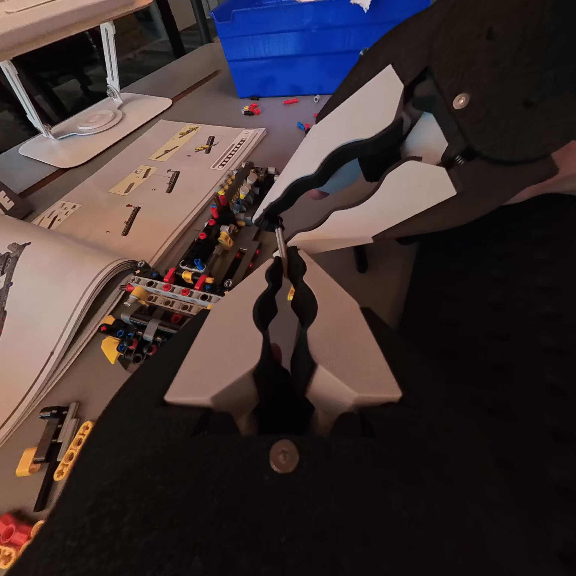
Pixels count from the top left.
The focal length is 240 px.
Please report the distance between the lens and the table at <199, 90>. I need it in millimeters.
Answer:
457
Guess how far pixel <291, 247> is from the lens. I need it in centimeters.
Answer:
13.9
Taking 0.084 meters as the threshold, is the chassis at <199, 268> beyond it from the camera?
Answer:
yes
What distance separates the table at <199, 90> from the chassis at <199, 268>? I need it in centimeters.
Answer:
46.0
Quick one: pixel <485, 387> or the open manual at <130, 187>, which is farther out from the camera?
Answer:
open manual at <130, 187>
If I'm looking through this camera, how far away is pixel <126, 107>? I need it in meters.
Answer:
0.440
